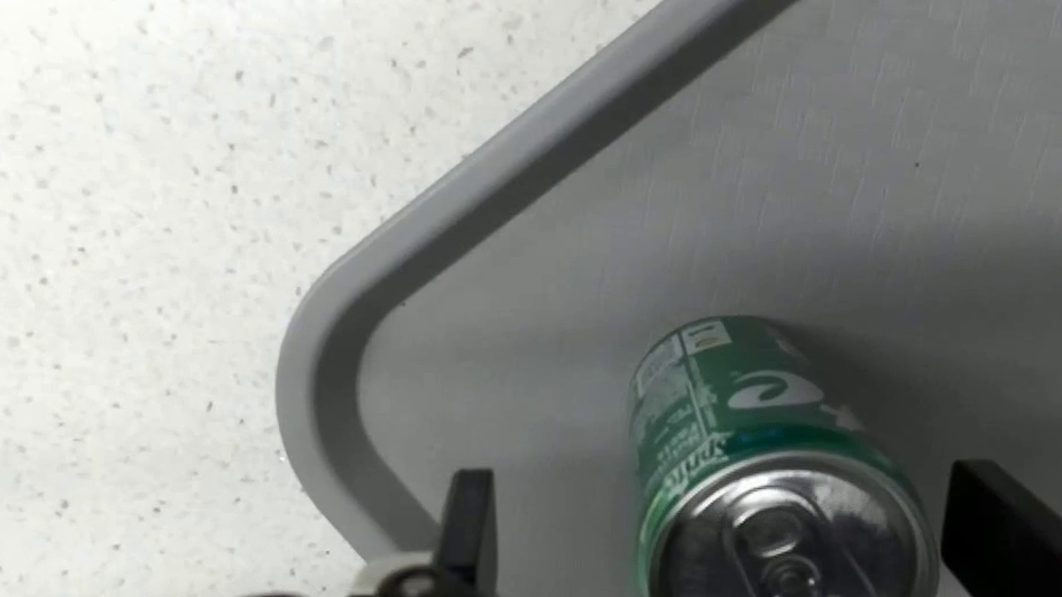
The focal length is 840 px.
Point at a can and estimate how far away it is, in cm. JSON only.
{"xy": [788, 552], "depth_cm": 15.6}
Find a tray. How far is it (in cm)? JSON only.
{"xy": [966, 181], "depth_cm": 23.2}
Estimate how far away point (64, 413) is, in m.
0.269
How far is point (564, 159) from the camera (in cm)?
22.9
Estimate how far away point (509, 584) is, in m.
0.279
